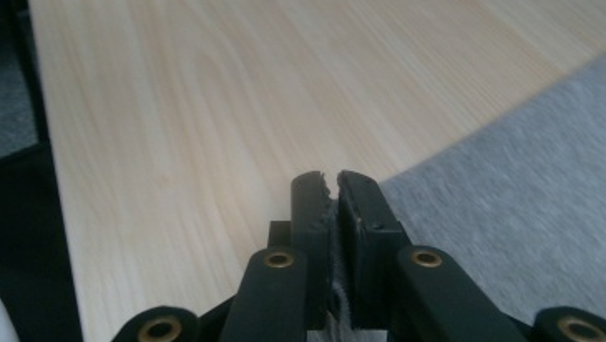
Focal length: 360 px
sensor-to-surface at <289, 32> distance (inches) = 6.5
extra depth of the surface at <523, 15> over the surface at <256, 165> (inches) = 1.2
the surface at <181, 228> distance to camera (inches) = 4.8
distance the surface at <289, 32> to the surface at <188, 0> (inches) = 2.3
